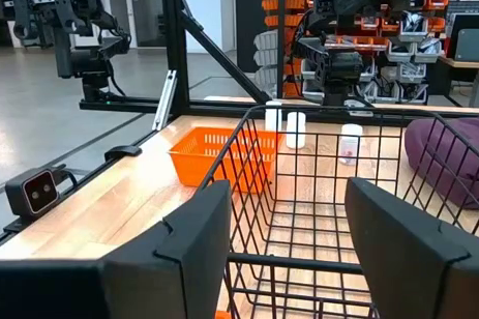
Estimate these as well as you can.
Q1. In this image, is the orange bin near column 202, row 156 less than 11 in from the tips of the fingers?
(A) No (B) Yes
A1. A

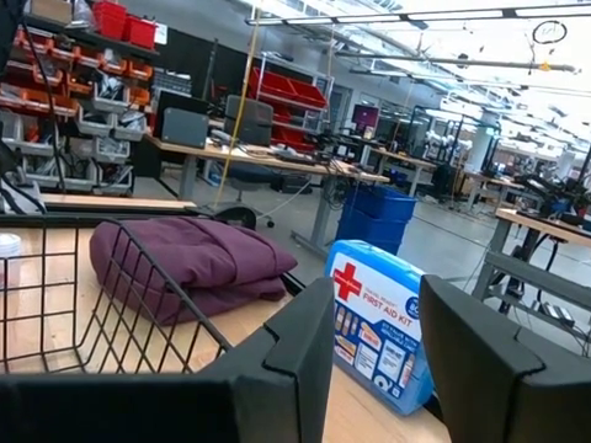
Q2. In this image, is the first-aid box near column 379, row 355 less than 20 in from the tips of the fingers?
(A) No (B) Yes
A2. B

